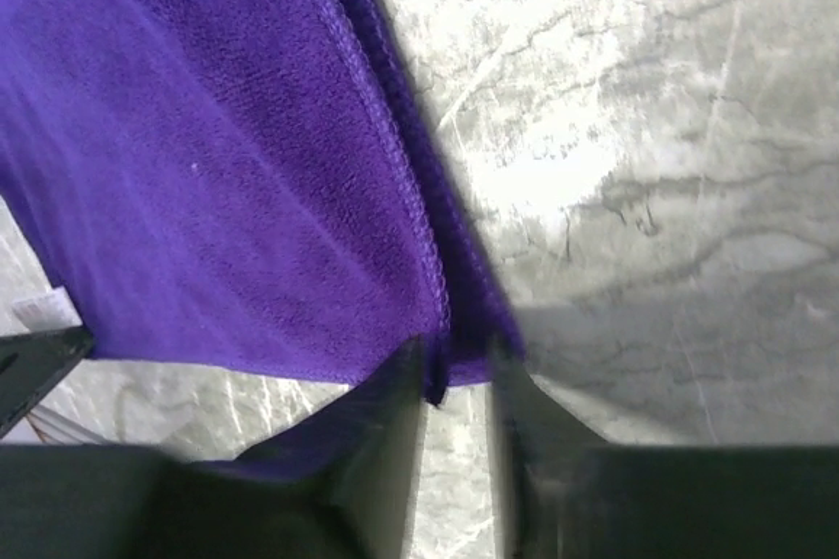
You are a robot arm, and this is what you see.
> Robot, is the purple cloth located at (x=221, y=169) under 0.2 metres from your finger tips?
Yep
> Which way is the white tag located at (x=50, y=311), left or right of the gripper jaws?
Left
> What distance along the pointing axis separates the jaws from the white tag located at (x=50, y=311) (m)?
0.111 metres
